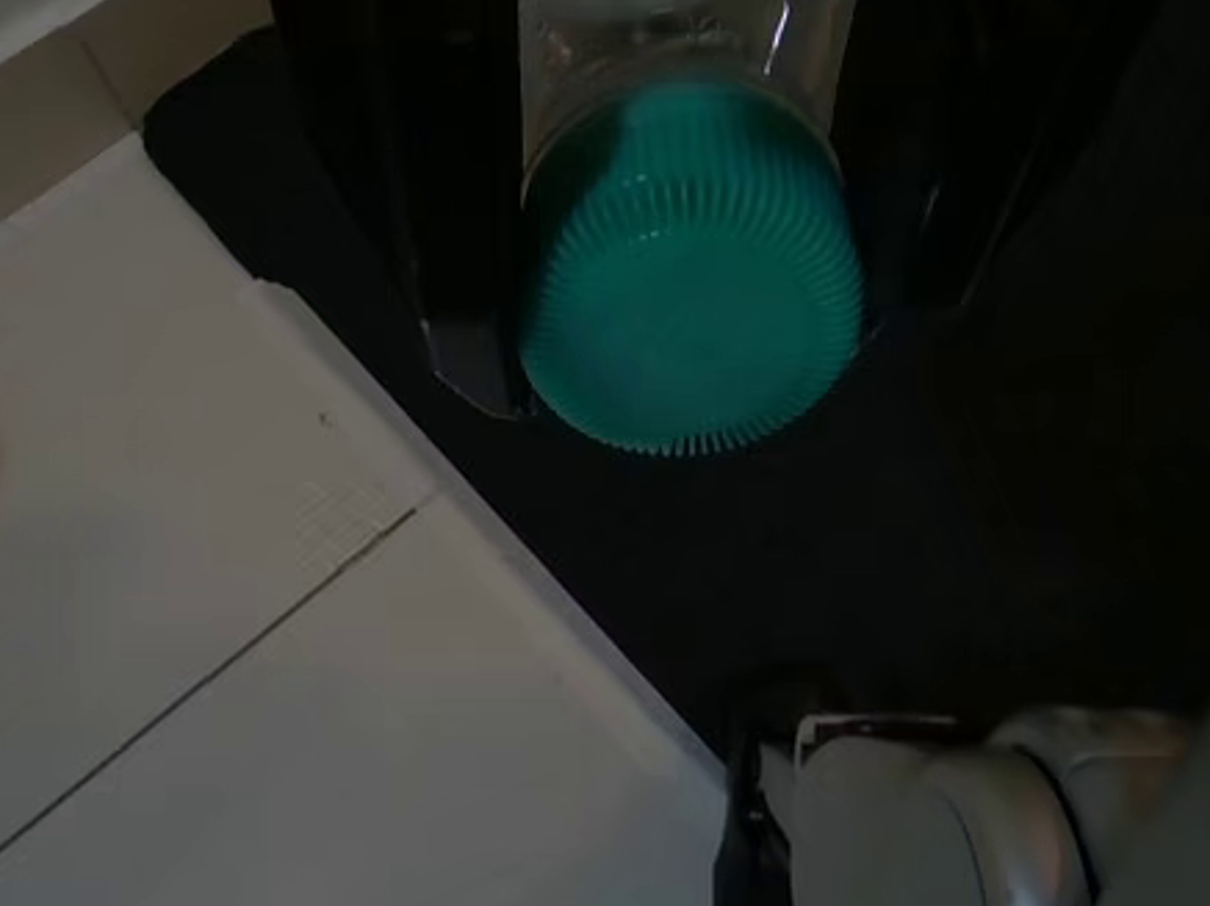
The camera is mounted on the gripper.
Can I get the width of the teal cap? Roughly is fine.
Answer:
About 1 inch
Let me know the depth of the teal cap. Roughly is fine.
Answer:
About 3 inches
